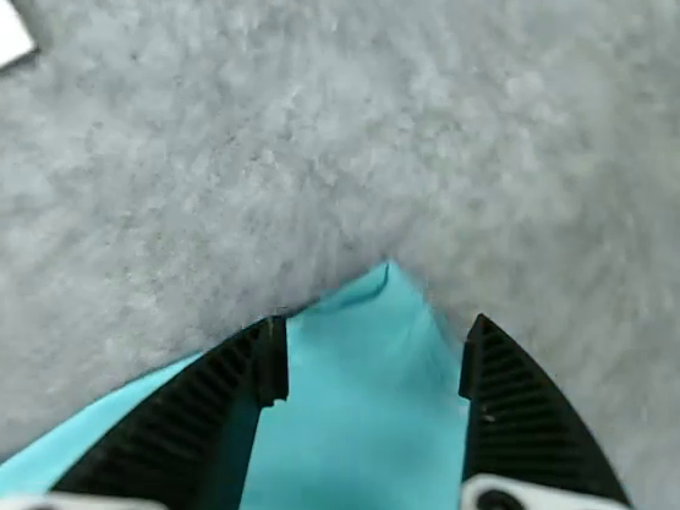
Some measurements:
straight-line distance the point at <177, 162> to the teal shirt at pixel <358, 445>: 9.7 cm
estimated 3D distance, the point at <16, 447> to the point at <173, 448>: 10.4 cm
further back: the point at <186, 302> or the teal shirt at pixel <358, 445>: the teal shirt at pixel <358, 445>
